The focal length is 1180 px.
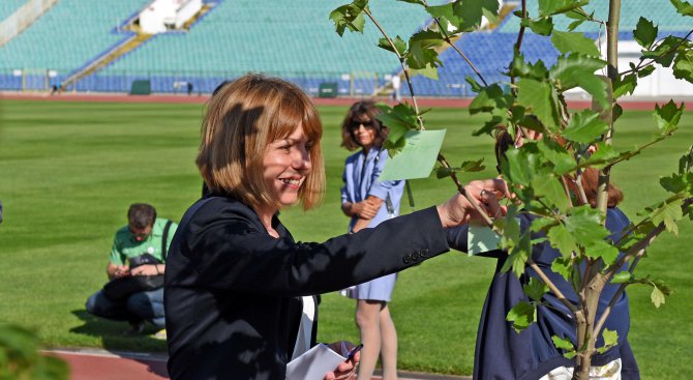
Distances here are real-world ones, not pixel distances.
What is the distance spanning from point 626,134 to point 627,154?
1102 inches

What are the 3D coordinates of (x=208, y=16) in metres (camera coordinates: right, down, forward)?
(-8.63, -10.86, 73.69)

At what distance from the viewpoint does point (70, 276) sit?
12.2 meters

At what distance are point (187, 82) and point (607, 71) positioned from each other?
6316 centimetres

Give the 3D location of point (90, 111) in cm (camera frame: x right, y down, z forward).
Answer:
(-1000, -307, 4606)

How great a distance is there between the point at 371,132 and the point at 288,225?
7.28 m

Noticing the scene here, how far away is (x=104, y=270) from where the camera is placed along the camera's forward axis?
41.2 feet

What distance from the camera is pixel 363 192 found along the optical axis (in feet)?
27.3

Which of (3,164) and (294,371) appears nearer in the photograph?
(294,371)

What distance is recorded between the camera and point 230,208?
2.75m

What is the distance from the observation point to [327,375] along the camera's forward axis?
2.96 m

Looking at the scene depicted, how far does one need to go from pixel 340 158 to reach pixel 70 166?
5.58 m

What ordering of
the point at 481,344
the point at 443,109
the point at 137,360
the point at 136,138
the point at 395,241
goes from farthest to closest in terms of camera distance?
the point at 443,109
the point at 136,138
the point at 137,360
the point at 481,344
the point at 395,241

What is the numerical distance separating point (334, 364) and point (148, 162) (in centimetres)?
2160

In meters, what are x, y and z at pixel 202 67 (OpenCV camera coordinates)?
(-8.22, -6.95, 67.19)

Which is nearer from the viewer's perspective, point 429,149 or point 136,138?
point 429,149

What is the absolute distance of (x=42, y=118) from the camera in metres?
40.1

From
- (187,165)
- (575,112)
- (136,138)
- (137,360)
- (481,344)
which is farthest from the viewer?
(136,138)

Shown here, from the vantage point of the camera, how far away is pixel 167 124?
37.1m

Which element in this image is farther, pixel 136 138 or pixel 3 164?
pixel 136 138

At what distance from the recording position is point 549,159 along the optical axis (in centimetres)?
193

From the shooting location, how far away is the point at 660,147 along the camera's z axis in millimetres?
27516

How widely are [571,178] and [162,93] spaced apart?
6363 centimetres
